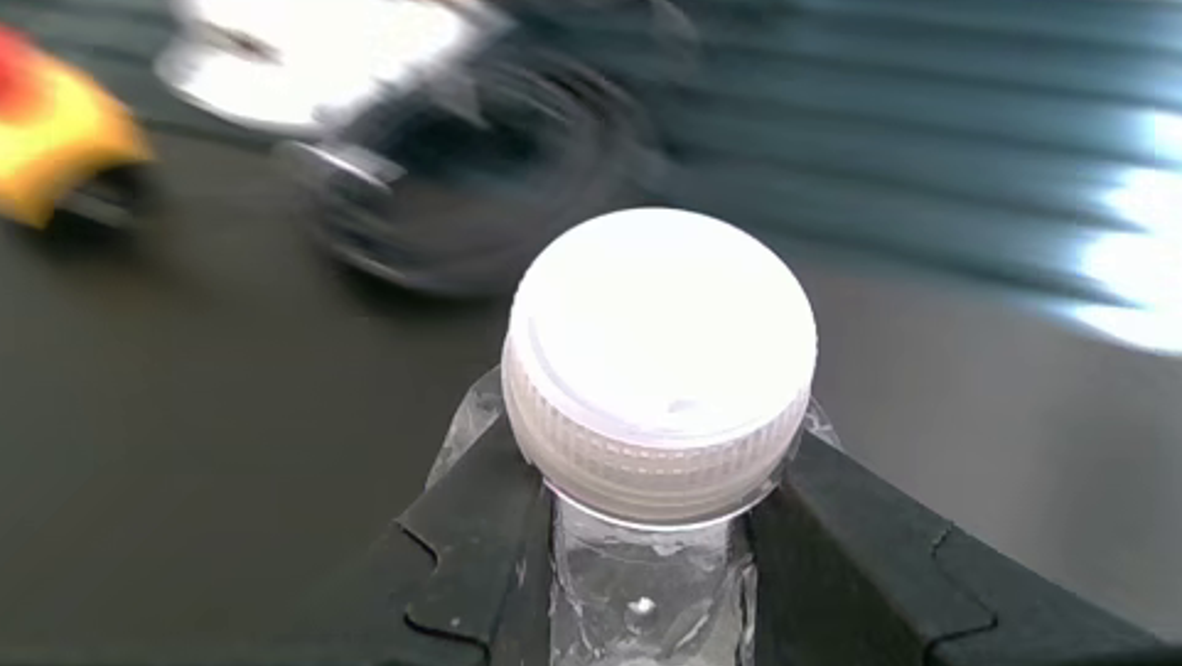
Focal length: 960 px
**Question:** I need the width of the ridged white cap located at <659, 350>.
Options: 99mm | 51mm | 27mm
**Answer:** 27mm

